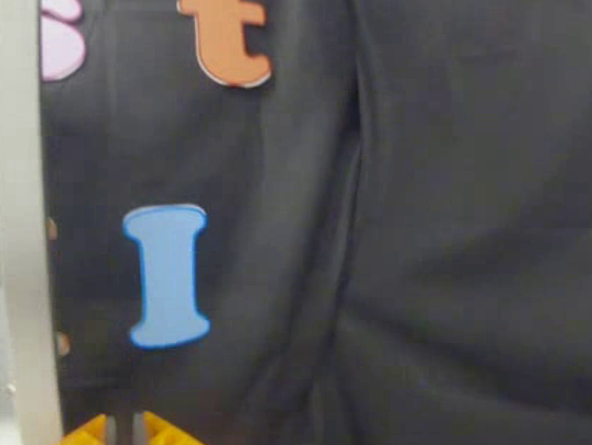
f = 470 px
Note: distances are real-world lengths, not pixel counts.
The Euclidean distance from point column 284, row 125 to point column 273, row 220 measures 21.3 centimetres.
In camera coordinates, point column 134, row 282 has a depth of 76.0 centimetres.
From point column 72, row 30 to point column 134, row 282 it is 53.2 centimetres.
The real-world distance between point column 148, row 352 and point column 486, row 207 is approximately 68.8 centimetres.
The distance from the camera to point column 72, row 30 is 68.5 centimetres.
Point column 284, row 125 lies at roughly 90.0 centimetres from the camera.
The estimated depth of point column 273, row 220 from the camera is 88.1 centimetres.
The camera depth at point column 280, row 434 is 98.5 centimetres.
